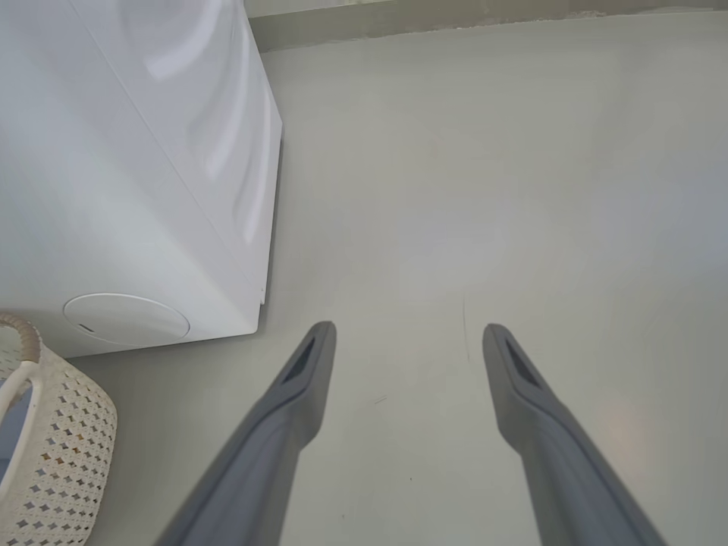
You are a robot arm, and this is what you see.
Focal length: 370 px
<question>Let me check the distance from the point at (x=101, y=293) to the point at (x=80, y=85). Measure in centimetres.</question>
<answer>18.6</answer>
<question>Let me check the distance from the point at (x=232, y=262) to the point at (x=301, y=326). Measure in centimetres.</question>
<answer>10.2</answer>
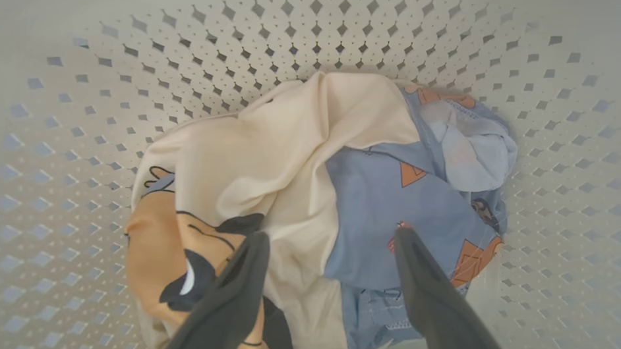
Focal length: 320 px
<question>Let me check the distance from the point at (x=273, y=100) to the point at (x=29, y=331). Measure in centimetres.</question>
<answer>15.6</answer>
<question>Let me check the distance from the point at (x=1, y=114) to the point at (x=0, y=216). Measure in centimetres.</question>
<answer>4.2</answer>
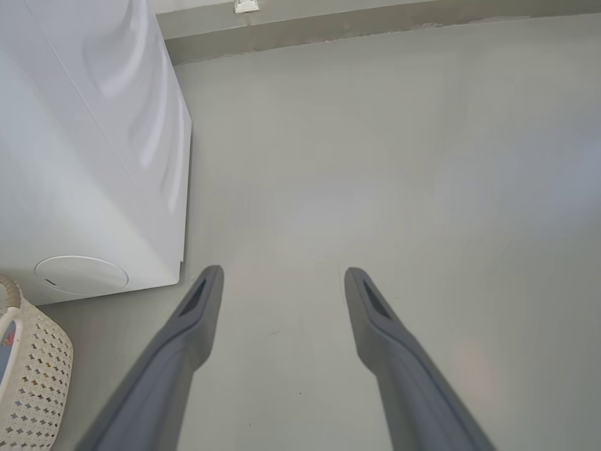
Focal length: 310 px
<question>Let me check the distance from the point at (x=404, y=158) to the point at (x=447, y=39). Measure in centimetres.</question>
<answer>46.3</answer>
<question>Let me check the distance from the point at (x=452, y=137) to the point at (x=259, y=291). Measure in centimetres.</question>
<answer>42.7</answer>
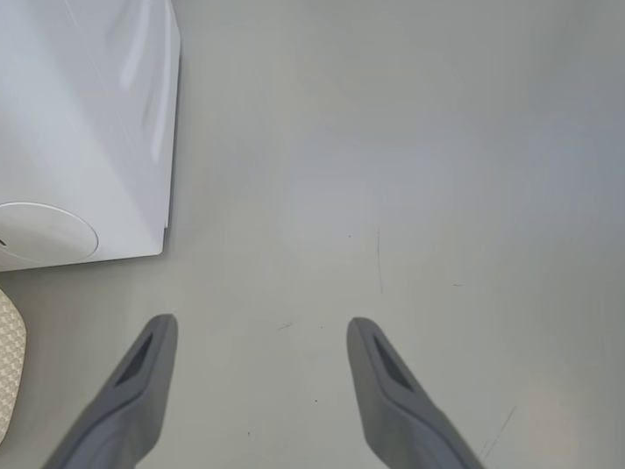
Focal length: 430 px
<question>Let me check the distance from the point at (x=327, y=290) to the point at (x=179, y=229). Measure in centimetres.</question>
<answer>17.6</answer>
<question>Let me check the distance from the point at (x=472, y=287) to the point at (x=575, y=230). Measure in centimetres.</question>
<answer>11.7</answer>
